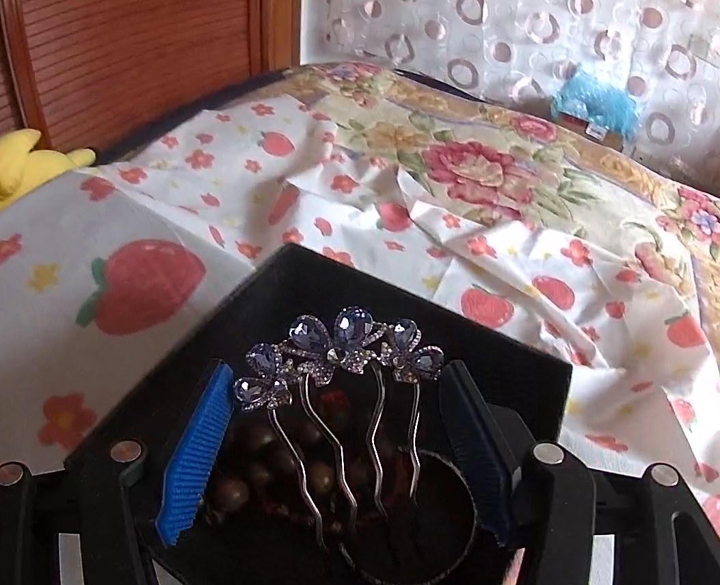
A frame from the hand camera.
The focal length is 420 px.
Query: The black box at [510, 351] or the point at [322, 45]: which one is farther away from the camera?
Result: the point at [322, 45]
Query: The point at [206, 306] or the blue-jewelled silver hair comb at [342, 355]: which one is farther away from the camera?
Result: the point at [206, 306]
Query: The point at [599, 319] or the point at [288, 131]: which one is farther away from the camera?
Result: the point at [288, 131]
